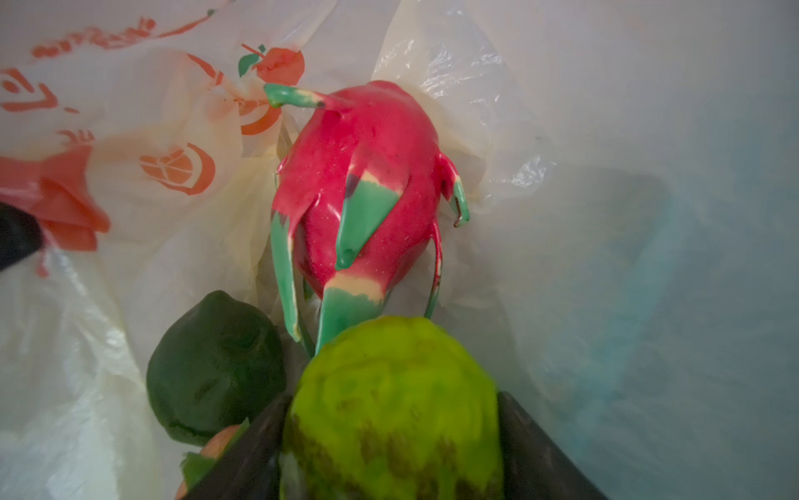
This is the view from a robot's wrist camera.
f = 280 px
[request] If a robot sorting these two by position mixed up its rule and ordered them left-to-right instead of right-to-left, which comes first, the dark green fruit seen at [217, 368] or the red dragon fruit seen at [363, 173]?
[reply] the dark green fruit
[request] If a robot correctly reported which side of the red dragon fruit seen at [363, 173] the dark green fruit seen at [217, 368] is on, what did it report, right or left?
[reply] left
